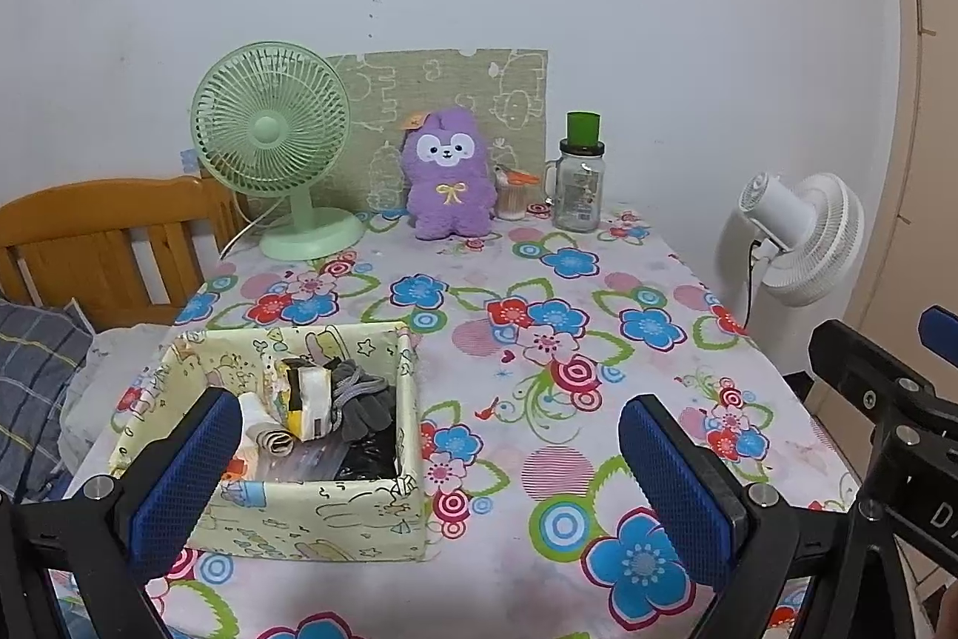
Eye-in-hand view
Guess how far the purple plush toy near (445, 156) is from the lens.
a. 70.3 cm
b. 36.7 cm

a

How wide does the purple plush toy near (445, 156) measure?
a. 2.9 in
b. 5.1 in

b

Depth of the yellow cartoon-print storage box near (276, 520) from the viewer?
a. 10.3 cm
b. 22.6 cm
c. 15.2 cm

b

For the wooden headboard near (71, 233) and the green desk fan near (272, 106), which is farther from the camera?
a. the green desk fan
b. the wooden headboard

b

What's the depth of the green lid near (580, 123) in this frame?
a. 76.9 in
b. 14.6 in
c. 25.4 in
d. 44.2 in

c

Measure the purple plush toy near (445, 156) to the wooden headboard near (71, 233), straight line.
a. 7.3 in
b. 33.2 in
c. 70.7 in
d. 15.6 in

b

